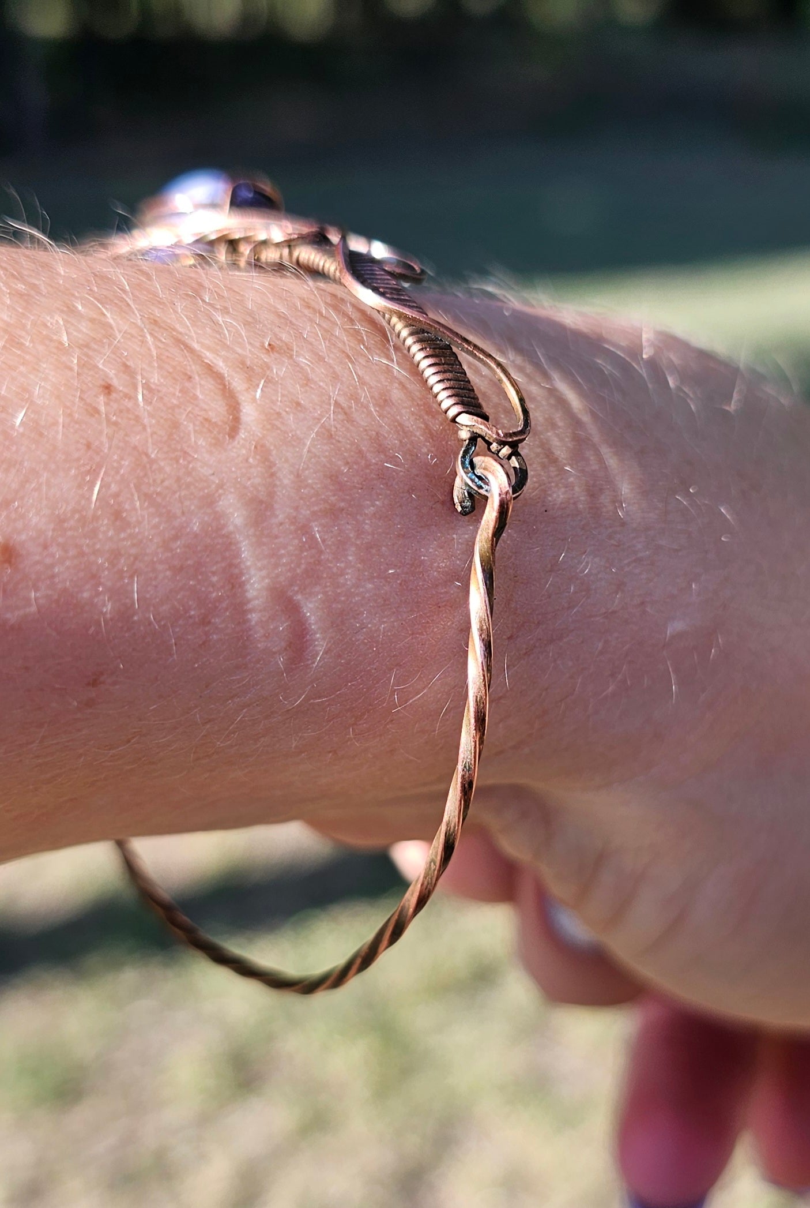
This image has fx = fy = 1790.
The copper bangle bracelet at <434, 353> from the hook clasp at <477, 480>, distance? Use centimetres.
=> I get 1.0 cm.
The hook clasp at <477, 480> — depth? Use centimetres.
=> That's 11.7 cm.
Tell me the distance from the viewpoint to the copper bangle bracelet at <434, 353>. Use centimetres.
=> 12.2 cm.
